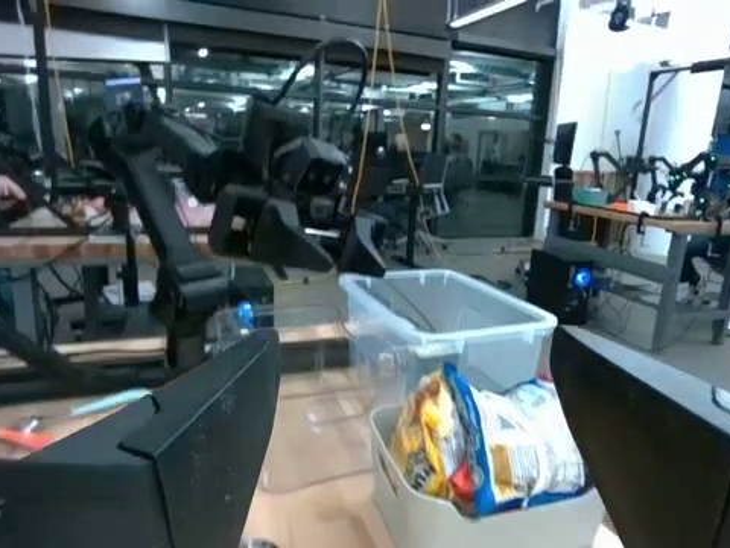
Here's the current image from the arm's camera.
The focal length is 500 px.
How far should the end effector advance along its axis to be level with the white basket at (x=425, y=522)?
The white basket at (x=425, y=522) is 7 in ahead.
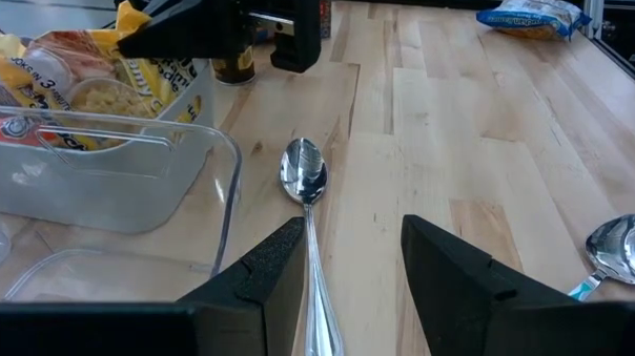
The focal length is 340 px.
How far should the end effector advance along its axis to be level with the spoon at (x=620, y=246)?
The spoon at (x=620, y=246) is 4 in ahead.
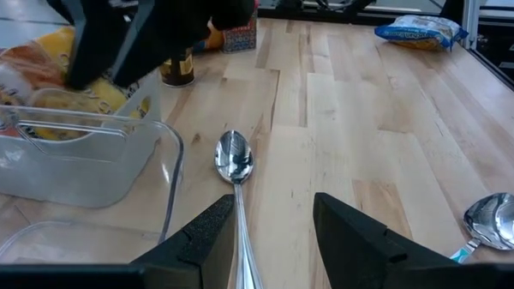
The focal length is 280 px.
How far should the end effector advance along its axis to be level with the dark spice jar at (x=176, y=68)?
The dark spice jar at (x=176, y=68) is 12 in ahead.
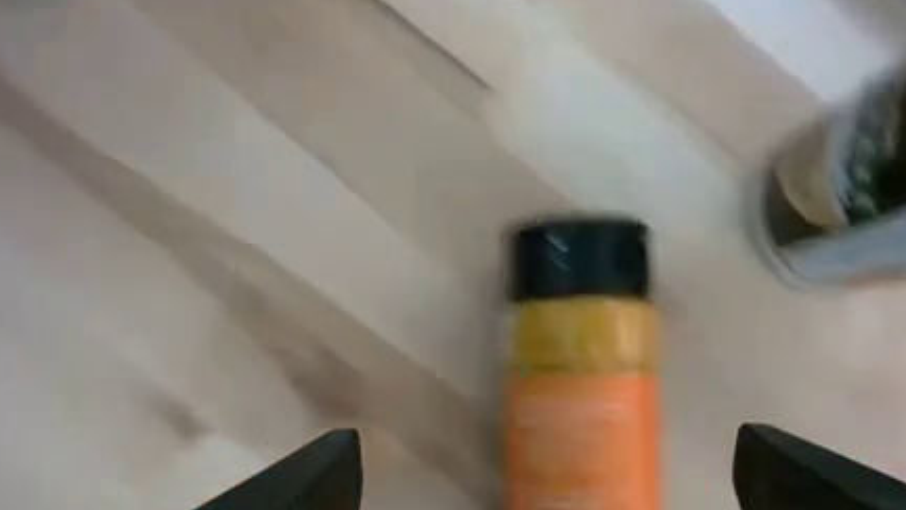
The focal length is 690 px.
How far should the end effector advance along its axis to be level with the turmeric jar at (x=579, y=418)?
The turmeric jar at (x=579, y=418) is 3 in ahead.
